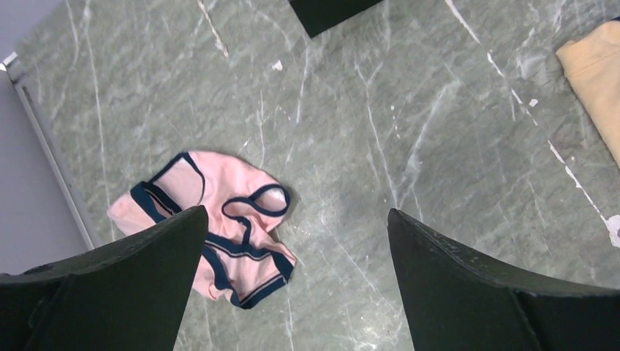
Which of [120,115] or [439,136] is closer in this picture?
[439,136]

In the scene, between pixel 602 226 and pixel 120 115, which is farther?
pixel 120 115

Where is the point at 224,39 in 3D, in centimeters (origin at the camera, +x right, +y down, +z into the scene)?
(-10.1, -16.4, 37.4)

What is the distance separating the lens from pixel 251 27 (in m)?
0.36

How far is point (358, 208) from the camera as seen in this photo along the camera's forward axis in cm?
33.2

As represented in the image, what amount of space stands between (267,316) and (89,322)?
31.3 centimetres

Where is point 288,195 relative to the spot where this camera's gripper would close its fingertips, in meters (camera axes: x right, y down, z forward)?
(-0.016, 0.002, 0.189)

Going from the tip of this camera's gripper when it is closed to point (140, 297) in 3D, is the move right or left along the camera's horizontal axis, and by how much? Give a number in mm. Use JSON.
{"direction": "left", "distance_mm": 43}

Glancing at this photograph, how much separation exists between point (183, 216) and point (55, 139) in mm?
469

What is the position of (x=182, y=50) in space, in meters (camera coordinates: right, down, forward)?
(-0.157, -0.158, 0.388)

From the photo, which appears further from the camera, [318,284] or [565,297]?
[318,284]

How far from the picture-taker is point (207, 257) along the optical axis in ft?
1.16

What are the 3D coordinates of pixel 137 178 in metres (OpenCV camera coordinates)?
(-0.220, 0.001, 0.404)

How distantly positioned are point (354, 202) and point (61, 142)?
414mm

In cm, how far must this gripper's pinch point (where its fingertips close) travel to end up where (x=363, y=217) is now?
19.4

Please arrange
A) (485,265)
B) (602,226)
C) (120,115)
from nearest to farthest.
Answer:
(485,265), (602,226), (120,115)

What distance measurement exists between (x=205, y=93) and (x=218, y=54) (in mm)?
49

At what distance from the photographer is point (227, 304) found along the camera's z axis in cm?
37.0

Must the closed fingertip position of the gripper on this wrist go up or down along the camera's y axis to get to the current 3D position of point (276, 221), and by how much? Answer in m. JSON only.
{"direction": "down", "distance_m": 0.029}

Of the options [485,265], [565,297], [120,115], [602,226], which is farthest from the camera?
[120,115]

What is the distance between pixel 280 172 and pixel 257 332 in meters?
0.19

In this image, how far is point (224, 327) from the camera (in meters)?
0.37

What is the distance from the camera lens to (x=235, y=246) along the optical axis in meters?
0.34

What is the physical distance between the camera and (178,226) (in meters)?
0.12

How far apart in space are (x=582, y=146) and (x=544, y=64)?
8.2 centimetres

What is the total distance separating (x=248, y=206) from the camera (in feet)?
1.14

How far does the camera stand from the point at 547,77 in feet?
0.95
